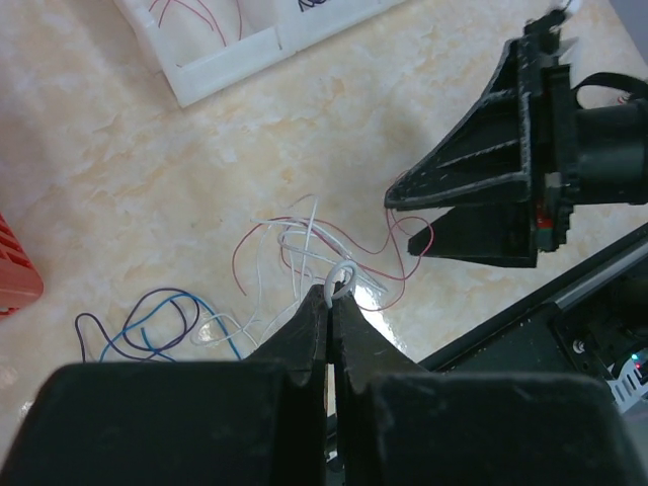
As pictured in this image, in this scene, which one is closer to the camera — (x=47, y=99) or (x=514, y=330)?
(x=47, y=99)

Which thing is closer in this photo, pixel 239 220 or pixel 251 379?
pixel 251 379

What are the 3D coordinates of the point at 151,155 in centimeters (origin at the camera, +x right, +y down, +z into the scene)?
(-15.4, -7.7, 34.2)

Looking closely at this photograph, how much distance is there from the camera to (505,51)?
231mm

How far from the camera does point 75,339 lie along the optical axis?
29.9 centimetres

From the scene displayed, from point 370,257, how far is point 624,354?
0.287 metres

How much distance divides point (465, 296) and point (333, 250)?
13.8 cm

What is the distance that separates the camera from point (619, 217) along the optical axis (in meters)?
0.455

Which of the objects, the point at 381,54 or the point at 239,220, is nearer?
the point at 239,220

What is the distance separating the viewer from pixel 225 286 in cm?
33.4

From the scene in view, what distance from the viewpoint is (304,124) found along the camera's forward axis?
1.257ft

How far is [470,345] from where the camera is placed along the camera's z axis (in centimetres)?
37.7

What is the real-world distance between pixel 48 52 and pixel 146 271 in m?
0.212

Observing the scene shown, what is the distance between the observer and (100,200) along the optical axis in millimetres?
324

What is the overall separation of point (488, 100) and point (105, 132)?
30.4 centimetres

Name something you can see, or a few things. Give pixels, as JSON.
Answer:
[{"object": "cables", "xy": [305, 244]}]

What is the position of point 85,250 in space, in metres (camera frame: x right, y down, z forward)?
(-0.195, 0.006, 0.314)

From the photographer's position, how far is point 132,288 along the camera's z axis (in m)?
0.316
